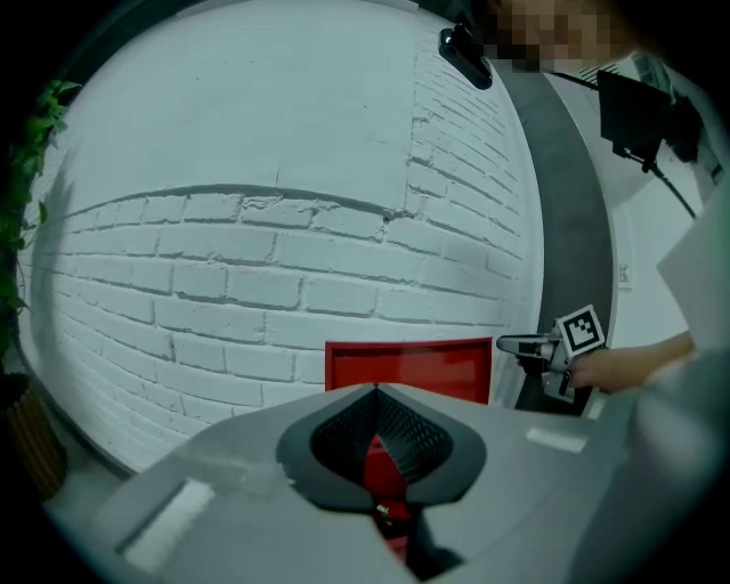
Looking at this photo, what's the depth of pixel (228, 391)? [inches] The depth is 9.1 in.
How far do you reckon pixel (508, 181) is from pixel (428, 147)? [inches] I'd say 10.9 in.
Report the depth value at pixel (281, 171). [inches] Approximately 9.0 in.
What is the depth value of pixel (428, 147)? [inches] Roughly 11.4 in.
Which of pixel (278, 254) and pixel (500, 403) is the camera farther from? Pixel (500, 403) is further.
